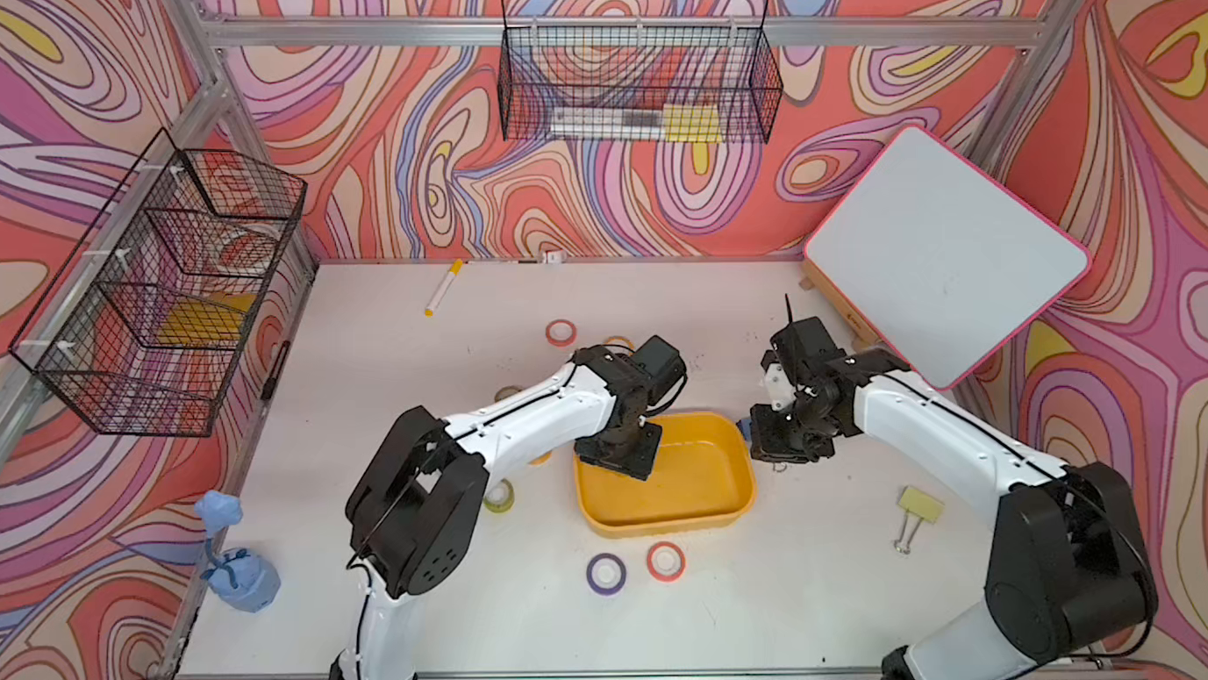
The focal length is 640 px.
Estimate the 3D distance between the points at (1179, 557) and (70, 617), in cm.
123.3
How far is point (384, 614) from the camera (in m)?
0.550
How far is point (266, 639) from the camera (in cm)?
83.0
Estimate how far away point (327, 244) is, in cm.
123.5
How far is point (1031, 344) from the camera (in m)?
0.975
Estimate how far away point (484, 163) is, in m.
1.107
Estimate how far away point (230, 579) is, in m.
0.759
